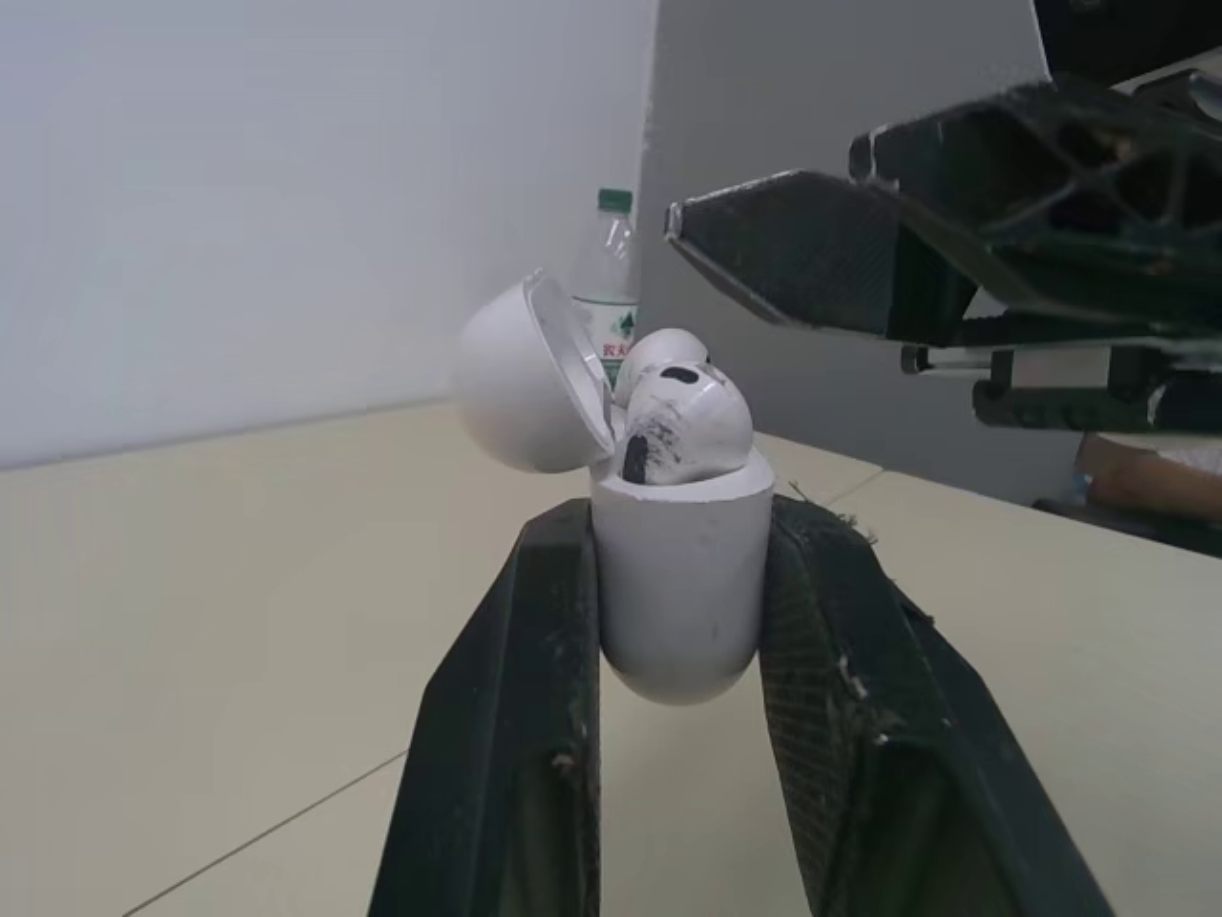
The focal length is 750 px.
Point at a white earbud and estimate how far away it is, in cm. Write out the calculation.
Location: (673, 344)
Opposite edges: (617, 382), (696, 338)
Size in pixels = sqrt((696 - 617)**2 + (382 - 338)**2) = 90 px
Actual size ~ 1.1 cm
Depth = focal length * actual size / size in pixels = 750 * 1.1 / 90 = 9.2 cm
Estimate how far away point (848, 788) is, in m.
0.061
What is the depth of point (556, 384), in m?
0.074
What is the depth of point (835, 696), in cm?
6.3
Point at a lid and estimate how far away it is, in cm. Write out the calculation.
Location: (531, 390)
Opposite edges: (490, 302), (568, 470)
Size in pixels = sqrt((568 - 490)**2 + (470 - 302)**2) = 185 px
Actual size ~ 1.9 cm
Depth = focal length * actual size / size in pixels = 750 * 1.9 / 185 = 7.7 cm
